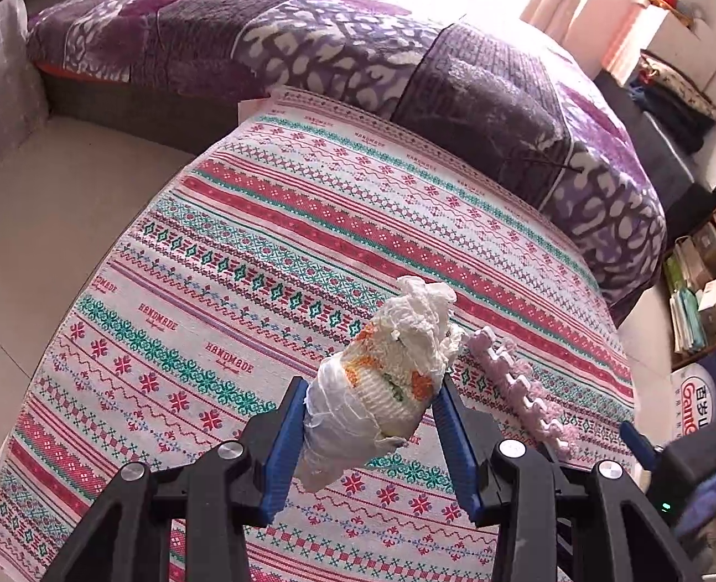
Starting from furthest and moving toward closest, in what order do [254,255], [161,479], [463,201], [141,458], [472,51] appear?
1. [472,51]
2. [463,201]
3. [254,255]
4. [141,458]
5. [161,479]

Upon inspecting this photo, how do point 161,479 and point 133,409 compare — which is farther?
point 133,409

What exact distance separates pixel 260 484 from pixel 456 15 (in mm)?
1063

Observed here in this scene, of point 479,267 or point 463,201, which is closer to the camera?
point 479,267

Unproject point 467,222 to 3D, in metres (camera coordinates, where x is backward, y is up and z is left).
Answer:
(-0.364, 0.078, -0.122)

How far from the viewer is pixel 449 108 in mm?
418

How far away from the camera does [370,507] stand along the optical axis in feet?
0.700

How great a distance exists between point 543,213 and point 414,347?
0.474 metres

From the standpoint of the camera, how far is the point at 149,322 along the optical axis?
0.781 ft

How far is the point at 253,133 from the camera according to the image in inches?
14.63

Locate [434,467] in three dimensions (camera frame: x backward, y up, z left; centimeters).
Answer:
(-23.7, -13.8, -5.9)

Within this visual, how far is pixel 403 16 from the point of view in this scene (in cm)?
51.4

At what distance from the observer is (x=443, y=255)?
32.8 cm

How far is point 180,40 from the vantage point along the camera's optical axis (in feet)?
1.379

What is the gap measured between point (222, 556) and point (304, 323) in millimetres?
229

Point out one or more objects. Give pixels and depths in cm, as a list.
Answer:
- pink toothed foam strip (517,384): 26.6 cm
- patterned tablecloth (211,279): 26.6 cm
- purple patterned quilt (322,46): 40.8 cm

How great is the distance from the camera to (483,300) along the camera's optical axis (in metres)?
0.321

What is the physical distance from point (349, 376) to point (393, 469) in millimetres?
174
